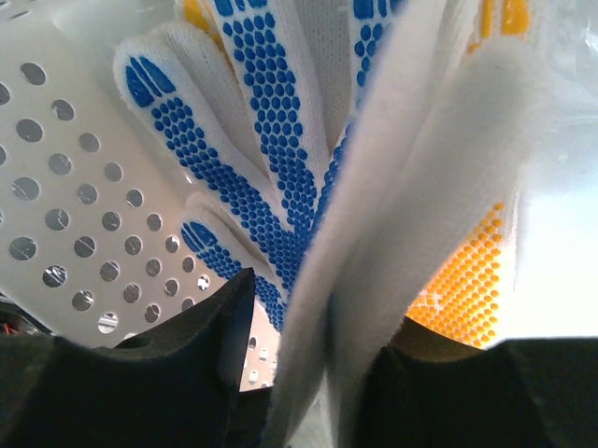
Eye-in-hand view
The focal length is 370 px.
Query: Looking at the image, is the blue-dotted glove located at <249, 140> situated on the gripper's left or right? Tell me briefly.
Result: To center on the blue-dotted glove located at <249, 140>, the arm must translate left.
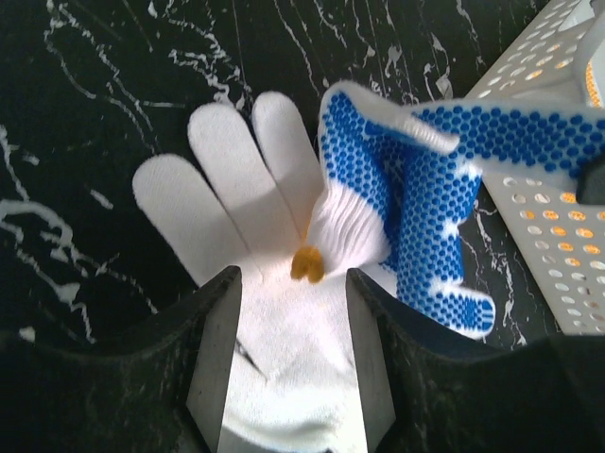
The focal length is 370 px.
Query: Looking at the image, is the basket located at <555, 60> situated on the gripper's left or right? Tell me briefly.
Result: To center on the basket located at <555, 60>, the arm must translate right.
